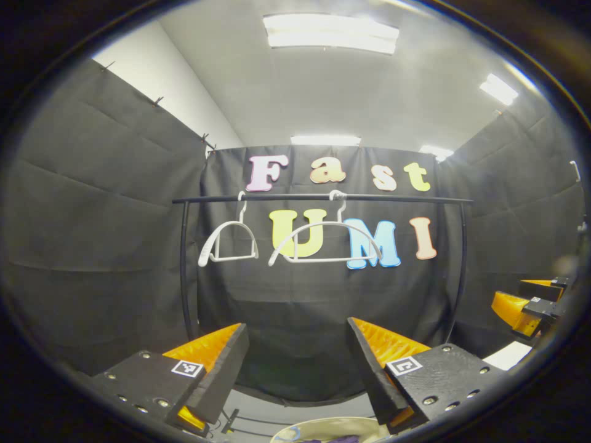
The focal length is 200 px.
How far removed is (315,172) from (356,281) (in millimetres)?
829

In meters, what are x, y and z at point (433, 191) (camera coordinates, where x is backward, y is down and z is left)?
(-1.117, -0.243, -0.963)

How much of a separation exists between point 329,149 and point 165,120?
123.4 centimetres

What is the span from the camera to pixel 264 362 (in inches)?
30.17

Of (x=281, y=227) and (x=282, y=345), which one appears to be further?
(x=281, y=227)

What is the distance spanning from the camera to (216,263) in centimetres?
104.3

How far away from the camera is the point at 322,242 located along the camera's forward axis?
1.072m

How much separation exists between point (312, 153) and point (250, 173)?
0.486 metres

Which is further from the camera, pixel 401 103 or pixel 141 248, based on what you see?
pixel 401 103

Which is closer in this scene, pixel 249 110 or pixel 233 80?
pixel 233 80

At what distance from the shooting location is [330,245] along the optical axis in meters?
1.058

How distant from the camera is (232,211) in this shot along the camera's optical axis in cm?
121.3

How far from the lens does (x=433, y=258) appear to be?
0.958 metres

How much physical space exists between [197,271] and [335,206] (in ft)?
3.117

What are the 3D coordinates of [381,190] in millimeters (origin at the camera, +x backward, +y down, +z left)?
(-1201, -234, -569)

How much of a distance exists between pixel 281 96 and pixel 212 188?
5.969 feet

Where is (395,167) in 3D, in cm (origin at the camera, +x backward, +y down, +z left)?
(-124.6, -44.2, -72.5)

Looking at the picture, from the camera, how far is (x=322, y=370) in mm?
737

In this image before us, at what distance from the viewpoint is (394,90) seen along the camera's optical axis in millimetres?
1613

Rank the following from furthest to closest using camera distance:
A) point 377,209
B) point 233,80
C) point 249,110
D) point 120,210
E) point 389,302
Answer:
point 249,110 > point 233,80 > point 377,209 > point 389,302 > point 120,210

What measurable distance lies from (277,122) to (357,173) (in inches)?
79.91

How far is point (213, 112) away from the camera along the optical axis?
80.62 inches

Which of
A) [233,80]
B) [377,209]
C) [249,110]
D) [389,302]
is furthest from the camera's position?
[249,110]
